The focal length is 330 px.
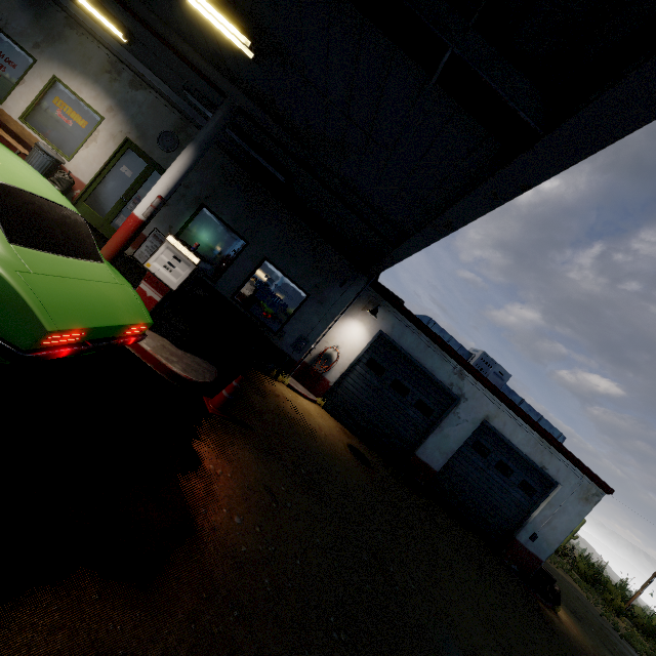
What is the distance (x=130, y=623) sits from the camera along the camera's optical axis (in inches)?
87.8

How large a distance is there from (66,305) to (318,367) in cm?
813

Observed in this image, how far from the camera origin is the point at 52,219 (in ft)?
10.9

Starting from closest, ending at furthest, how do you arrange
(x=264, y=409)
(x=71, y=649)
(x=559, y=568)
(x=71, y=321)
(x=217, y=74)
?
1. (x=71, y=649)
2. (x=71, y=321)
3. (x=217, y=74)
4. (x=264, y=409)
5. (x=559, y=568)

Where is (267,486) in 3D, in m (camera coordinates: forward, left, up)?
(4.67, 0.87, -2.26)

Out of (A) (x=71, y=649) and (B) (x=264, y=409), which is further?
(B) (x=264, y=409)

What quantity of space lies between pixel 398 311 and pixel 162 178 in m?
7.39

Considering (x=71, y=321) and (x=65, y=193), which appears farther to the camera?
(x=65, y=193)

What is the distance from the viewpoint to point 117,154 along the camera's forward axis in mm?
9258

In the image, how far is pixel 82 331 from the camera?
300 cm

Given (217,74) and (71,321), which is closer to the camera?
(71,321)

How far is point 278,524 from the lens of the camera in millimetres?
4105

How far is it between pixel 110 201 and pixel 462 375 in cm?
1193

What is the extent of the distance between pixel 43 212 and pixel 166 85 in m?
8.05

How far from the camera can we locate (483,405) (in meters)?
10.9

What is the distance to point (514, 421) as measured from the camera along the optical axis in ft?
36.0

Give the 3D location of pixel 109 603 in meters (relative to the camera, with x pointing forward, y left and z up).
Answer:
(2.24, 1.49, -1.88)

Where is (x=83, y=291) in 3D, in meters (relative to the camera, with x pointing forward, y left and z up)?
(3.23, 2.41, 0.36)

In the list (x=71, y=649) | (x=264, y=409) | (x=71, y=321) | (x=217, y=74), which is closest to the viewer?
(x=71, y=649)

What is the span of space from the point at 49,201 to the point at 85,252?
1.87 ft

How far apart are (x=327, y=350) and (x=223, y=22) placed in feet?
26.9

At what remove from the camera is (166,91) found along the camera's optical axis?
8.94 m

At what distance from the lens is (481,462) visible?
11188 mm
